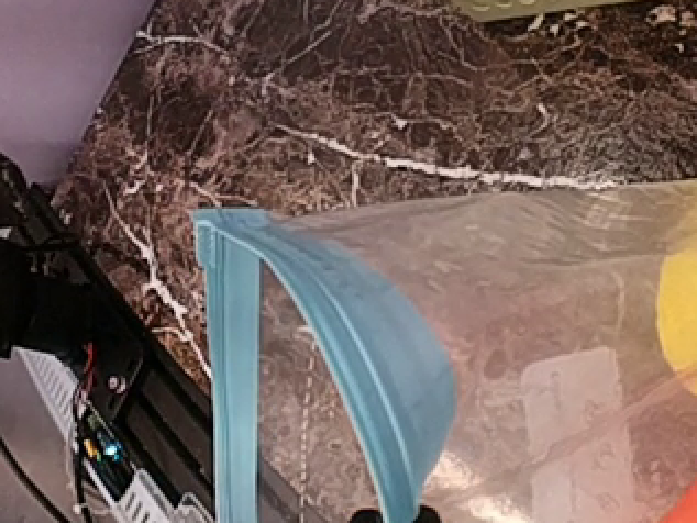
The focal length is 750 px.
What's the distance to the surface at (689, 339) from the camera position? No need to be exact.
22 cm

Order the surface at (119, 135) and the surface at (304, 150) by distance to the camera: which is closest?
The surface at (304, 150)

Give me the depth of the surface at (346, 157). No need to be exact.
47 cm

How much more remote from the camera is the surface at (297, 179) than the surface at (544, 71)? No need to be exact.
10 cm

I'd like the distance from the camera to the surface at (111, 273). No need to be exact.
61 cm

